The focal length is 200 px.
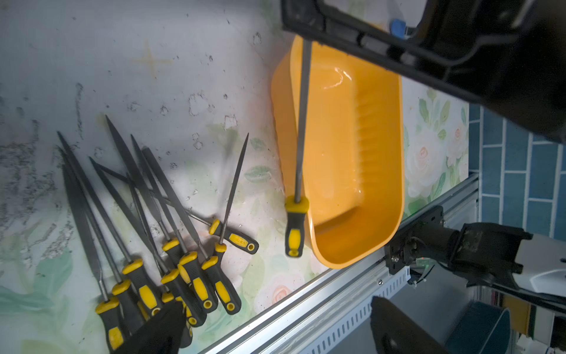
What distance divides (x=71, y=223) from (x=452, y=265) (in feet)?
1.624

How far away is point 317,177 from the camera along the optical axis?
0.275 metres

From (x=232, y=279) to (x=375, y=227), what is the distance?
0.207 m

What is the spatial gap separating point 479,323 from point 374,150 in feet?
2.083

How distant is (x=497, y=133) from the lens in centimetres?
48.2

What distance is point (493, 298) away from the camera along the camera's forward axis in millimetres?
667

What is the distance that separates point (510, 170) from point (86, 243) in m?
0.801

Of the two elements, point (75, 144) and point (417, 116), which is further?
point (417, 116)

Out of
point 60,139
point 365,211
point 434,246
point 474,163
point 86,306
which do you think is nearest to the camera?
point 60,139

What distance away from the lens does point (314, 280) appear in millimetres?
303

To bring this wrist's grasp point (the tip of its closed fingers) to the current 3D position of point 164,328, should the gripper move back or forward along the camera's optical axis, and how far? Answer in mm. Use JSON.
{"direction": "back", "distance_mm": 20}

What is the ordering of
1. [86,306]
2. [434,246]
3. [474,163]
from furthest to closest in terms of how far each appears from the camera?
[474,163] → [434,246] → [86,306]

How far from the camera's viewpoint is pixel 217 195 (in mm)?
220

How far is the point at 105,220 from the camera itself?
6.90 inches

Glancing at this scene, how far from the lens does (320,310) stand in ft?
1.028

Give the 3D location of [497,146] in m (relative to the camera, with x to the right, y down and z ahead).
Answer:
(0.542, -0.091, 0.487)

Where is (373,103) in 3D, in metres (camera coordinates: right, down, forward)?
(0.131, -0.104, 0.272)

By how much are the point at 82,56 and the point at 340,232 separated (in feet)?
1.065

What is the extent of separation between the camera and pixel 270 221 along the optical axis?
252 millimetres

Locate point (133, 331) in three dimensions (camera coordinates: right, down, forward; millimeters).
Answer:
(-134, 127, 184)

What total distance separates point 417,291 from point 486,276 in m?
0.192

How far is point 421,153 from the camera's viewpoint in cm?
39.9

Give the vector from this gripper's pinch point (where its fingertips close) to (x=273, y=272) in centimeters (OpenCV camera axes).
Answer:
(-0.7, 5.8, 16.9)

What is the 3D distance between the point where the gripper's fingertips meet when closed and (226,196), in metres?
0.147

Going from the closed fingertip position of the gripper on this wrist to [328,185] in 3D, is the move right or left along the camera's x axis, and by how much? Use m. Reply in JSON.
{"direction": "right", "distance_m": 0.072}

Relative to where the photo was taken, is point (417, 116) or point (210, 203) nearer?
point (210, 203)

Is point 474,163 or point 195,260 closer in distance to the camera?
point 195,260
